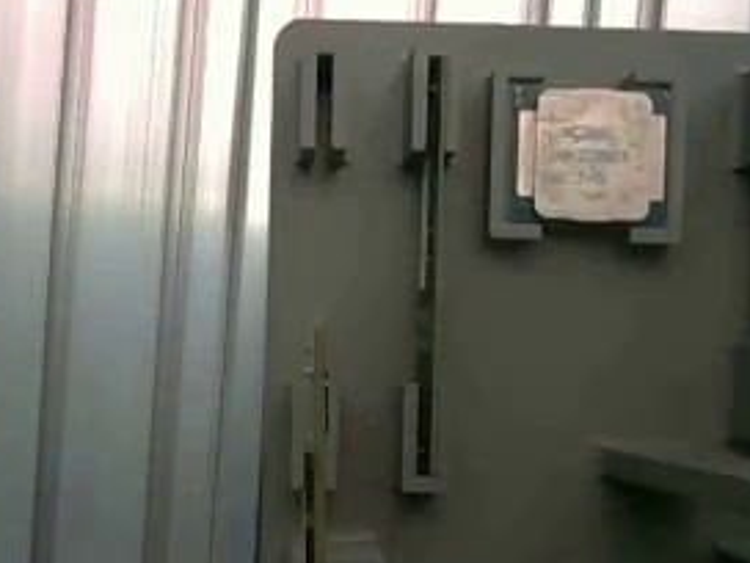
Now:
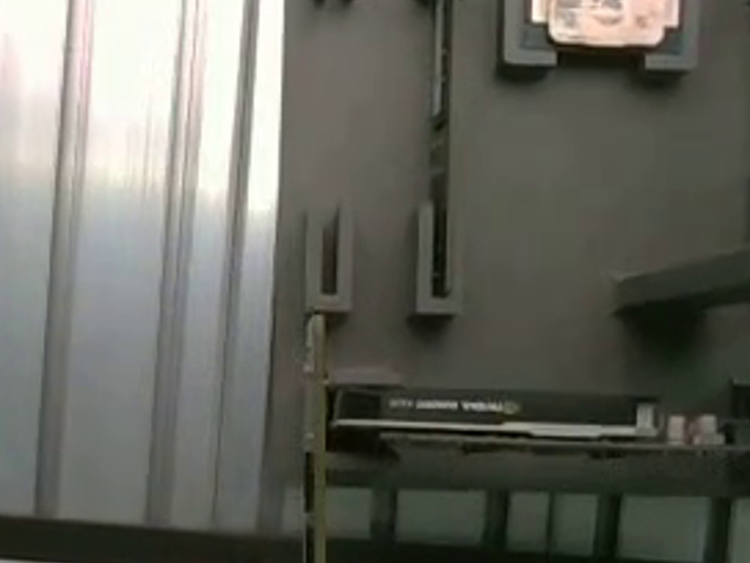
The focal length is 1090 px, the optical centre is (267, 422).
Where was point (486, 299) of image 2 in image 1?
[471, 471]
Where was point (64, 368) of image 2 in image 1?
[53, 532]
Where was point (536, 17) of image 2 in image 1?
[522, 192]
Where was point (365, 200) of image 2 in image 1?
[351, 369]
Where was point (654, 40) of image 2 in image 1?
[640, 215]
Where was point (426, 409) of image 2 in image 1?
out of view
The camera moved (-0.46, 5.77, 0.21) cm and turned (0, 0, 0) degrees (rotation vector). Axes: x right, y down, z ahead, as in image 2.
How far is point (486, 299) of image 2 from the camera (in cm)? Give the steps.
Same point in image 1: (471, 471)
Lens distortion: small
Without the rotation = (471, 471) rotated by (0, 0, 0) degrees = (471, 471)
Shift in y = 471 - 299 = 172 px
Pixels from centre = 471 - 422 = 49 px
Depth = (focal length · move down - pixels from centre · move ahead) / shift = (1090 · 5.77 - 49 · 0.21) / 172 = (6289.3 - 10.29) / 172 = 6279.01 / 172 = 36.5 cm
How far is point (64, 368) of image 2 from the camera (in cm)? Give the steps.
Same point in image 1: (53, 532)
Lens distortion: small
Without the rotation = (53, 532) rotated by (0, 0, 0) degrees = (53, 532)
Shift in y = 532 - 368 = 164 px
Pixels from centre = 532 - 422 = 110 px
Depth = (focal length · move down - pixels from centre · move ahead) / shift = (1090 · 5.77 - 110 · 0.21) / 164 = (6289.3 - 23.1) / 164 = 6266.2 / 164 = 38.2 cm
